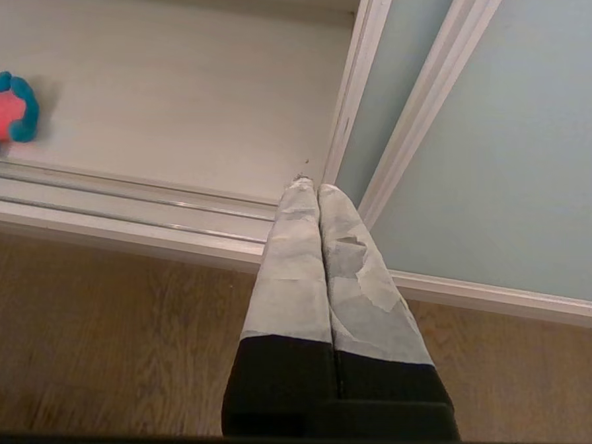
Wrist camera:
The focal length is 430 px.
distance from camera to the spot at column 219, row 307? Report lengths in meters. 0.727 meters
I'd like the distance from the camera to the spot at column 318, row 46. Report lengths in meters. 0.882 meters
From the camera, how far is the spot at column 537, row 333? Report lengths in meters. 0.766 meters
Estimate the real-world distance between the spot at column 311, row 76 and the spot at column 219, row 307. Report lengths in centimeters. 48.0 centimeters
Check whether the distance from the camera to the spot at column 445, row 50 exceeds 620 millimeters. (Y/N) N
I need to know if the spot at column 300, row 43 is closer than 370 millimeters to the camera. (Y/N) N
